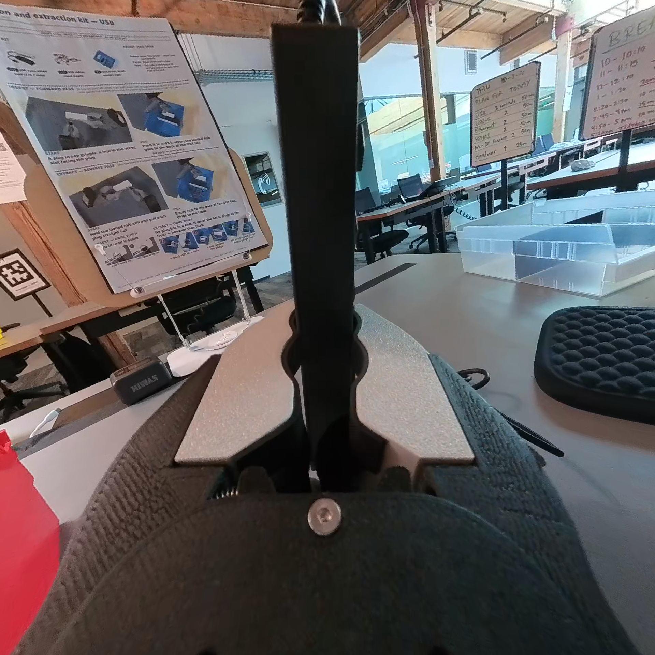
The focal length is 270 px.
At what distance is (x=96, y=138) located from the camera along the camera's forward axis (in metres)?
0.45

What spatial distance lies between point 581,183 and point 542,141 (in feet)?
14.85

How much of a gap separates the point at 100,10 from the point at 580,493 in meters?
4.91

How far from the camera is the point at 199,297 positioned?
172.0 cm

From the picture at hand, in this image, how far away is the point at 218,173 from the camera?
52.9 cm

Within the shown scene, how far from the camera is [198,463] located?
6.2cm

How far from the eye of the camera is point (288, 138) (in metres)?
0.07

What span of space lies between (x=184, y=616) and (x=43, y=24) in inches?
29.78

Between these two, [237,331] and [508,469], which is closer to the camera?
[508,469]

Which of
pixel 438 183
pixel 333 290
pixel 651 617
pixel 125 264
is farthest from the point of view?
pixel 438 183

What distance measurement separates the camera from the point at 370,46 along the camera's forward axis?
4240 mm

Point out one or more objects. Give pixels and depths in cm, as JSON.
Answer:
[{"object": "stand", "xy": [258, 232], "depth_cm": 56.2}, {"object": "red box", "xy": [21, 514], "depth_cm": 20.7}, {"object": "grey table", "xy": [478, 311], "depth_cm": 43.4}, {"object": "long black USB hub", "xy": [319, 170], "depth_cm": 7.5}]

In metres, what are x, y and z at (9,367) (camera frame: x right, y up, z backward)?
(-1.494, -0.188, -1.291)

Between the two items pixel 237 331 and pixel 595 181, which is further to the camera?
pixel 595 181

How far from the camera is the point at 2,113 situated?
2.40 m

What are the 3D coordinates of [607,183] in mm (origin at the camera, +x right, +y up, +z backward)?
(1284, 663, -1262)

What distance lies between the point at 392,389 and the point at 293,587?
0.166 ft

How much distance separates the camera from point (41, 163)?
41.5cm
